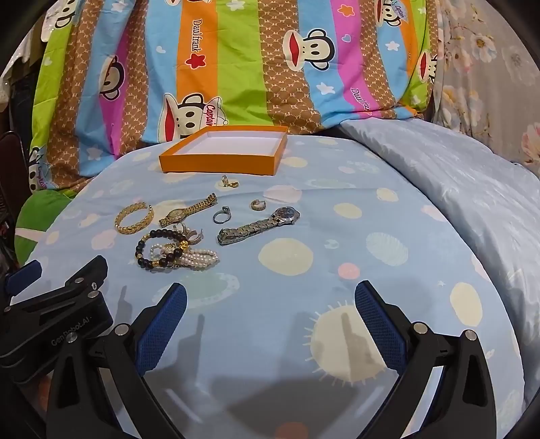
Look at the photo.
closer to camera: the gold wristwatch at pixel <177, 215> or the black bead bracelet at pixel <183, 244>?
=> The black bead bracelet.
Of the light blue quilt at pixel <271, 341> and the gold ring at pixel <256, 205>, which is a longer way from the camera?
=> The gold ring.
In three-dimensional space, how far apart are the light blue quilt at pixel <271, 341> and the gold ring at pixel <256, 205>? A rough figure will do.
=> Around 161 millimeters.
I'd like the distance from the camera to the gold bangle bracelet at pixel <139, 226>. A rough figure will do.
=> Around 217 millimeters.
